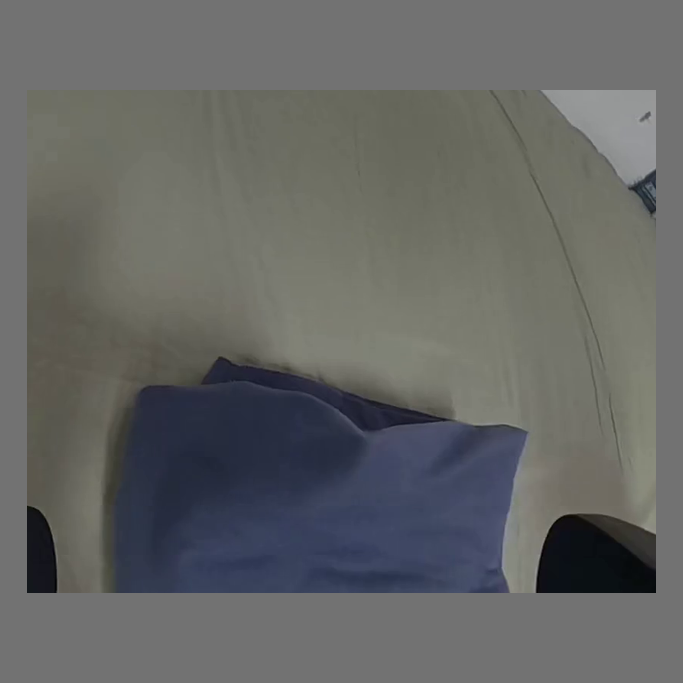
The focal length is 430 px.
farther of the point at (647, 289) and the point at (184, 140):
The point at (647, 289)
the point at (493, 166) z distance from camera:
18 inches
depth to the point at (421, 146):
15 inches
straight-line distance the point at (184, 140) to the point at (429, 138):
10 inches
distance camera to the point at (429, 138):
16 inches
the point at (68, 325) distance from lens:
7 inches
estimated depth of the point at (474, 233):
15 inches
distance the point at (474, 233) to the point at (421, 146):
4 inches
